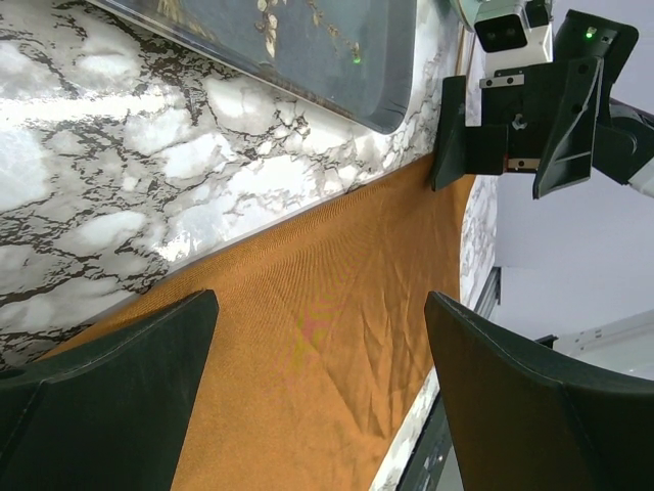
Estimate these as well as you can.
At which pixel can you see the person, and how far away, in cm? I can't tell, because I don't see any person.
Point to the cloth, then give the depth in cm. (336,349), 25 cm
